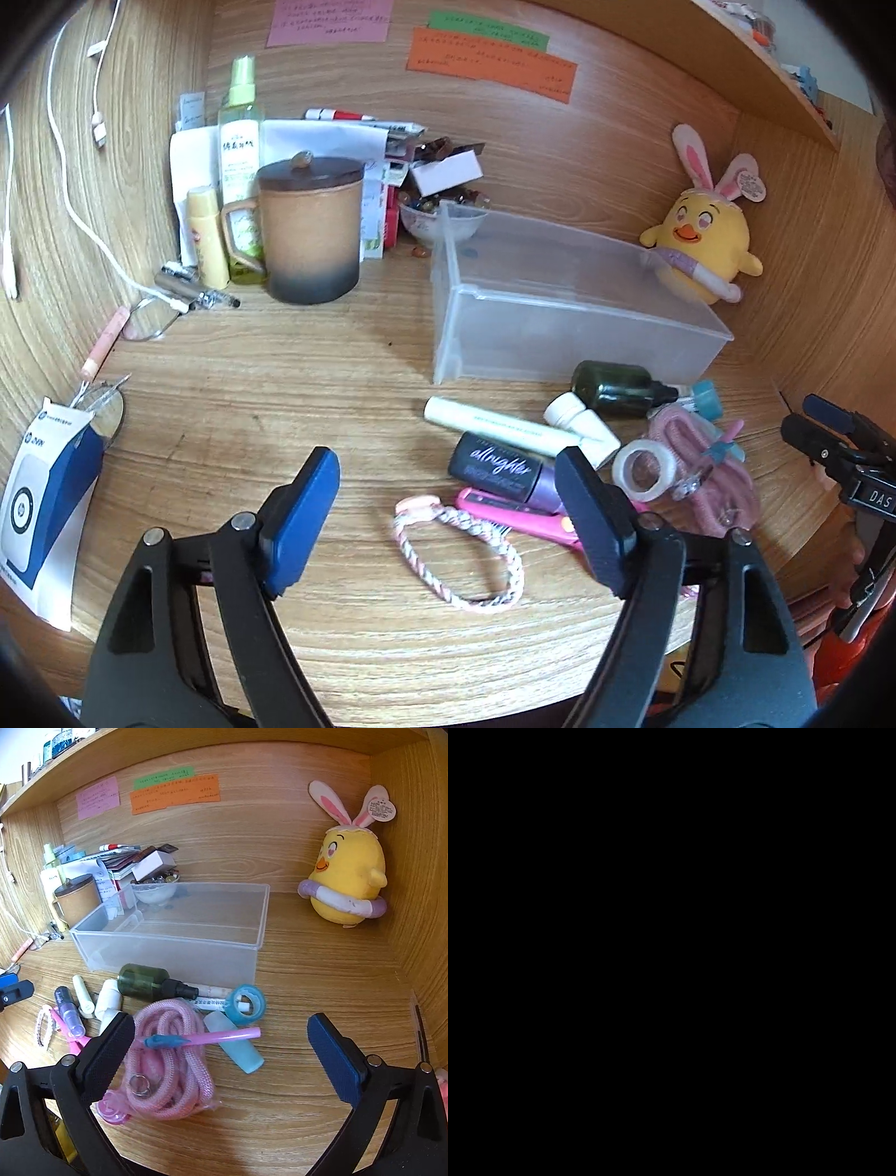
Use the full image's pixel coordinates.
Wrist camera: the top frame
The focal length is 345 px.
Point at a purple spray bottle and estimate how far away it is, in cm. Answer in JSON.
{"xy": [498, 465], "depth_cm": 15.9}
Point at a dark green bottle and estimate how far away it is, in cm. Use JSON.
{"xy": [617, 381], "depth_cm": 21.2}
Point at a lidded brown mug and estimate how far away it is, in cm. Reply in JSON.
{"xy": [312, 234], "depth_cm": 23.1}
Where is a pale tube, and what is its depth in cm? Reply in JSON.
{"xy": [486, 426], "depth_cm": 19.1}
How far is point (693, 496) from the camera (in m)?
0.165
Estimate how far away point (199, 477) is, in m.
0.151
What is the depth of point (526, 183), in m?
0.412
